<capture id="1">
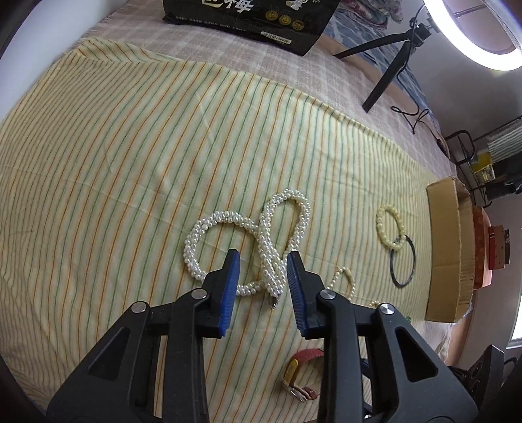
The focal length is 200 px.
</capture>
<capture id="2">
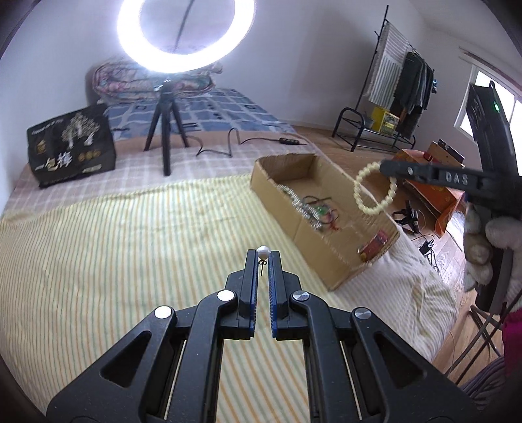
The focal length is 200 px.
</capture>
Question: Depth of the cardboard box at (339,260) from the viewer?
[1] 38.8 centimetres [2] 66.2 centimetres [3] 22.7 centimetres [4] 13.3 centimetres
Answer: [3]

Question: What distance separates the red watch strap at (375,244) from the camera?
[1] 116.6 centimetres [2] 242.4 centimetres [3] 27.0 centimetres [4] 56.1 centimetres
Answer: [3]

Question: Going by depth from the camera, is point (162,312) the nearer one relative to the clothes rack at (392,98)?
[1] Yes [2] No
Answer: [1]

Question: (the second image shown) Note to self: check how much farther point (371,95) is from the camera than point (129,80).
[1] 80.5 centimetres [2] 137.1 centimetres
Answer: [1]

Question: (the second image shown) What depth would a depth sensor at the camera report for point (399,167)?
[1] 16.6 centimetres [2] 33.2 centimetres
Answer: [1]

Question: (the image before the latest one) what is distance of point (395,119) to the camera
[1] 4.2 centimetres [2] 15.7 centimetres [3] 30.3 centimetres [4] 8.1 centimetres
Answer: [3]

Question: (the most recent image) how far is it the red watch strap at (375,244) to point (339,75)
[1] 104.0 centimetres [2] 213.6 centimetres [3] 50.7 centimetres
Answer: [2]

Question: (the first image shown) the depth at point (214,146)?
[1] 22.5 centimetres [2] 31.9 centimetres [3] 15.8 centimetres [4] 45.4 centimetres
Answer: [3]

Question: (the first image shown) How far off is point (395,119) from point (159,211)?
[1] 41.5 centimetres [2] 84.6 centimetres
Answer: [1]

